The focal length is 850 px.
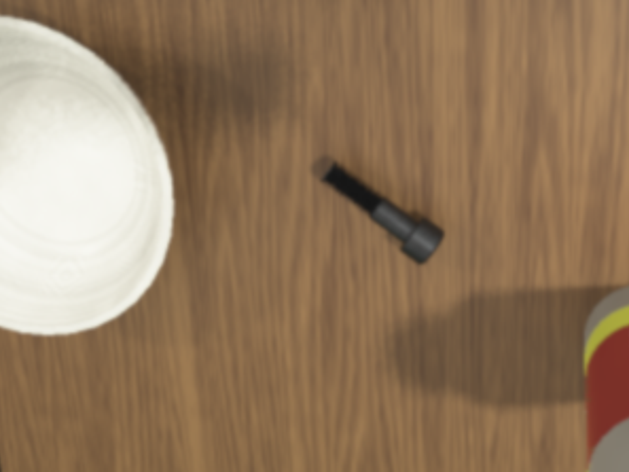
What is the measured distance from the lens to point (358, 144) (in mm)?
309

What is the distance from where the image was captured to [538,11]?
0.27m

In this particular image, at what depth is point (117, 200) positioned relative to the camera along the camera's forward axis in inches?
13.44

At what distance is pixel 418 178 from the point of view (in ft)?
1.01

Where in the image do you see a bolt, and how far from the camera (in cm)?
(388,216), 30.3 cm

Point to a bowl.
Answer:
[18, 174]

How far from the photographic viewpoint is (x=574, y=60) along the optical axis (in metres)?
0.28

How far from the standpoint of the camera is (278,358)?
354mm

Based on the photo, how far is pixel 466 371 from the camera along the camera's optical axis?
1.090ft

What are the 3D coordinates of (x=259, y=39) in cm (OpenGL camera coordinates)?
(-2.0, 7.0, -30.4)

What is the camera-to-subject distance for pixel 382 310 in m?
0.33
